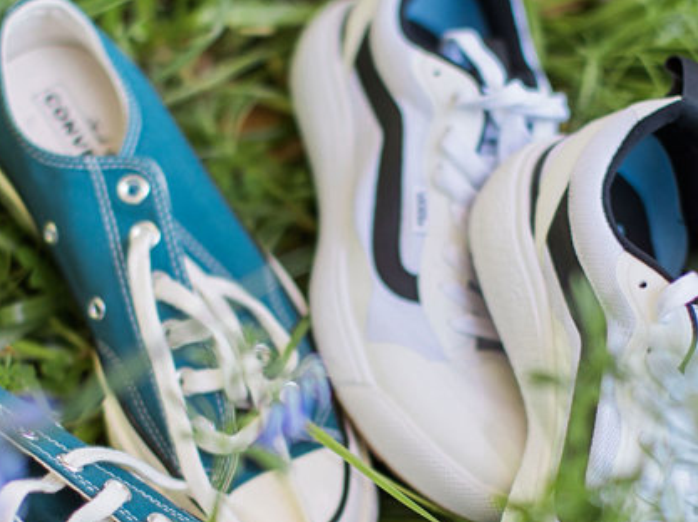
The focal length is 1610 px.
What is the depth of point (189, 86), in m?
0.695
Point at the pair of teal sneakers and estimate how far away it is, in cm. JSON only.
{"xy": [169, 430], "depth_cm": 59.9}
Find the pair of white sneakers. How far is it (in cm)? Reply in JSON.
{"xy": [539, 312], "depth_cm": 59.3}
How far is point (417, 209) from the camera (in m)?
0.640
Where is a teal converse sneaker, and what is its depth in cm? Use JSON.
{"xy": [169, 290], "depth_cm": 61.1}
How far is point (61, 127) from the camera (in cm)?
64.3
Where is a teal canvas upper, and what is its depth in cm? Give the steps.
Pixel: (106, 223)
Opposite edges: (10, 12), (260, 465)
Size in pixels = sqrt((260 - 10)^2 + (465 - 12)^2) = 517 px
Actual size ≈ 19.9 cm
Depth = focal length * actual size / size in pixels = 1610 * 19.9 / 517 = 62.0 cm
